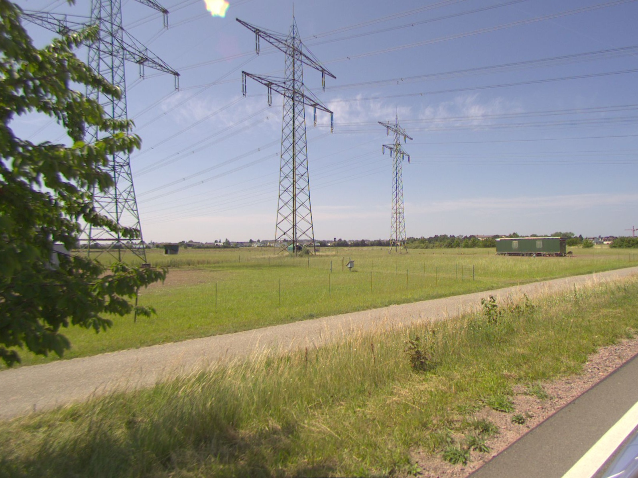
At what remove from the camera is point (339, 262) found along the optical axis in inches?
1690

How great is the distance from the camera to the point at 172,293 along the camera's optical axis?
19.7 m

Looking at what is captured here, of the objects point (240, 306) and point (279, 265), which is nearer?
point (240, 306)

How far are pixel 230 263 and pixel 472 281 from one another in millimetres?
30884

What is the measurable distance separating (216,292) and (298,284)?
515 cm

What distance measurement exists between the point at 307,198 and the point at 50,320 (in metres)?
54.3

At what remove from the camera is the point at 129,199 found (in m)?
43.2

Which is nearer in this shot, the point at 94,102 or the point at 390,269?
the point at 94,102

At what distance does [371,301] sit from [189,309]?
693 cm

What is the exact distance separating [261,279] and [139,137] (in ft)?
77.7

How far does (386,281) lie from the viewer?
23962mm

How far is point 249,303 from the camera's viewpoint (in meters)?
16.0

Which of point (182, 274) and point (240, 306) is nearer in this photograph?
point (240, 306)

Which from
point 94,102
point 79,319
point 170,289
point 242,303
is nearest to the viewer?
point 94,102

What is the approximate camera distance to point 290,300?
53.7ft

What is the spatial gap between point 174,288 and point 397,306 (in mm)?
12872

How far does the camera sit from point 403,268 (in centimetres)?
3489

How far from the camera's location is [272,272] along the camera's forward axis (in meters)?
32.8

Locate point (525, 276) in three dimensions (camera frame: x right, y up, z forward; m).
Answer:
(14.43, -2.53, 27.10)

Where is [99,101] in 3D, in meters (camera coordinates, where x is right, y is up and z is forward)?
(-1.68, 1.02, 3.10)

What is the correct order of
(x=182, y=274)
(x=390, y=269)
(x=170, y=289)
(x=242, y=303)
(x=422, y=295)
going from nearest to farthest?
1. (x=242, y=303)
2. (x=422, y=295)
3. (x=170, y=289)
4. (x=182, y=274)
5. (x=390, y=269)

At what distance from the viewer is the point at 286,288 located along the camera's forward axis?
67.5 feet

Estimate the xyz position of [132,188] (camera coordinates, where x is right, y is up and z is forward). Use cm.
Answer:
(-2015, 528, 4364)
